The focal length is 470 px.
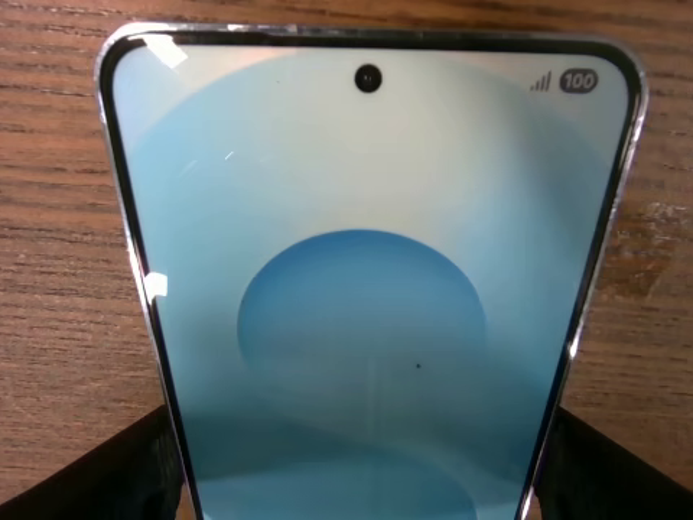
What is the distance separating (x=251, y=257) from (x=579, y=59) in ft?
0.176

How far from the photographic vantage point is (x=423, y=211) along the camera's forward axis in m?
0.068

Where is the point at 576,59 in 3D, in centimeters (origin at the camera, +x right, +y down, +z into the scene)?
(3.1, -2.6, 6.0)

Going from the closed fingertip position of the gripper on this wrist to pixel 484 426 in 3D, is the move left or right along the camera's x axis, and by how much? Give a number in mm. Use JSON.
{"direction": "right", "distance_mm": 23}

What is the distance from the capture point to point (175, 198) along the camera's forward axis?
69 mm

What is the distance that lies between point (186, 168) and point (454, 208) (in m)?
0.039

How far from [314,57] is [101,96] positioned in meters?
0.031

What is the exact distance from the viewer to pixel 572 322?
3.00 inches

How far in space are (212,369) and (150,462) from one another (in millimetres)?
19

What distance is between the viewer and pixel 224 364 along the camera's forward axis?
80mm

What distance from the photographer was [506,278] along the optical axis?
0.073 metres

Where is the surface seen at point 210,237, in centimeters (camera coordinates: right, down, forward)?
(-2.0, -0.3, 7.1)

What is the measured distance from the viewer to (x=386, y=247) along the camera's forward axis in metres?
0.071

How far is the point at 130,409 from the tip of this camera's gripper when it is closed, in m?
0.047

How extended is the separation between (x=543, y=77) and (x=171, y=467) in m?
0.091

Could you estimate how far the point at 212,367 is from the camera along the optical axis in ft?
0.265

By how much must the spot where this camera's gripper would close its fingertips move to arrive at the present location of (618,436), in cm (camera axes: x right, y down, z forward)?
(5.5, 0.4, 0.2)

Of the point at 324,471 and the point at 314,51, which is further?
the point at 324,471

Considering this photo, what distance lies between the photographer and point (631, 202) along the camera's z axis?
7.4 cm

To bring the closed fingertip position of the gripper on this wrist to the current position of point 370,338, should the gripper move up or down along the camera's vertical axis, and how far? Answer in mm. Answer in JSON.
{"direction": "up", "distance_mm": 21}

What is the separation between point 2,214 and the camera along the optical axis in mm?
79

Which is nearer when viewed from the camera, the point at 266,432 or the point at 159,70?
the point at 159,70

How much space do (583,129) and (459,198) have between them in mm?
19

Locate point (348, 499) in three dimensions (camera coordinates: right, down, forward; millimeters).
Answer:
(1, 48, 94)

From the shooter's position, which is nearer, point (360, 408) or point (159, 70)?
point (159, 70)
